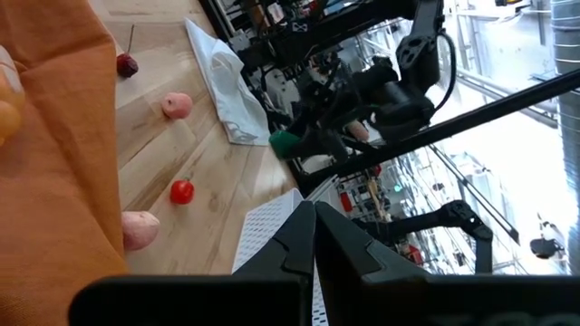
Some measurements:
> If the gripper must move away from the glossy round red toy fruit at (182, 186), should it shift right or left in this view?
Right.
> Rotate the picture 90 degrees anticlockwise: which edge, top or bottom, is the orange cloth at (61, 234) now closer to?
Bottom.
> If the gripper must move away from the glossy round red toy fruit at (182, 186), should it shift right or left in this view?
Right.
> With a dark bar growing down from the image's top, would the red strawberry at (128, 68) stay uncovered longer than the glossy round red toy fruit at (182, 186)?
No.
